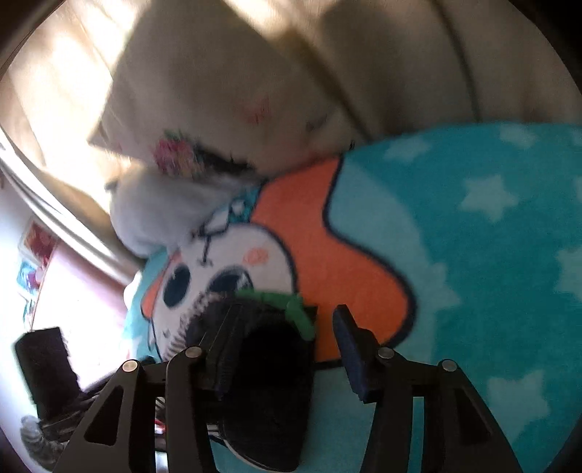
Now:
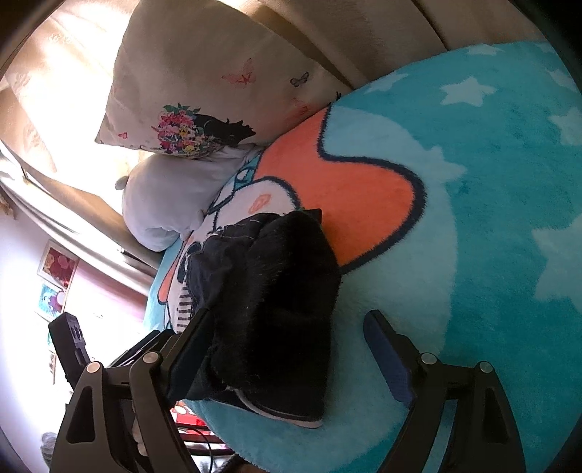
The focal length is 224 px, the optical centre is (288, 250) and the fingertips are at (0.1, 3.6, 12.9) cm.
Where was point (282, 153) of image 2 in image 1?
[284, 203]
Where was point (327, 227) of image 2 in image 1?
[321, 319]
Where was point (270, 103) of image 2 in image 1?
[280, 145]
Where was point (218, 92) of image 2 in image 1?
[226, 125]
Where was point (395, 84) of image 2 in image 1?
[417, 158]
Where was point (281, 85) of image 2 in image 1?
[295, 128]
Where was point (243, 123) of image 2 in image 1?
[247, 160]
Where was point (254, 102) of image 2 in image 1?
[263, 143]
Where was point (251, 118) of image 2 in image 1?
[256, 156]
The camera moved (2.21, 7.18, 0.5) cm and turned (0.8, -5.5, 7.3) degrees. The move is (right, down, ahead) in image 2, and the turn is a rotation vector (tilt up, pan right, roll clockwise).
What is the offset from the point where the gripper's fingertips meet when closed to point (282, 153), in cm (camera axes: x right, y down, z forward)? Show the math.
Same point in image 1: (284, 203)
Lens distortion: too large to triangulate
Estimated depth ≈ 28.1 cm
Right of the camera ≈ -0.8 cm
Down from the camera ≈ -13.0 cm
Offset = (right, down, depth) - fingertips = (-0.8, -13.0, 28.1) - (0.1, 3.6, 12.9) = (-0.9, -16.6, 15.2) cm
Would closing now pinch that exact spot? no
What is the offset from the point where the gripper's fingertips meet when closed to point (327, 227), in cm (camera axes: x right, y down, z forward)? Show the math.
Same point in image 1: (321, 319)
Lens distortion: small
With the camera's turn undone = (321, 319) rotated by (-0.8, 5.5, -7.3) degrees = (352, 318)
Parallax in y = 318 - 227 = 91 px
Pixels from centre = 318 - 250 = 68 px
Depth = (focal length * move down - pixels from centre * move ahead) / parallax = (224 * 7.18 - 68 * 0.5) / 91 = (1608.32 - 34) / 91 = 1574.32 / 91 = 17.3 cm
Right of the camera = (x - centre x) * depth / focal length = (327 - 288) * 17.3 / 224 = 3.0 cm
Down from the camera = (y - centre y) * depth / focal length = (227 - 250) * 17.3 / 224 = -1.8 cm
Offset = (right, down, depth) - fingertips = (3.0, -1.8, 17.3) - (0.1, 3.6, 12.9) = (2.9, -5.4, 4.4) cm
Would closing now pinch that exact spot? no
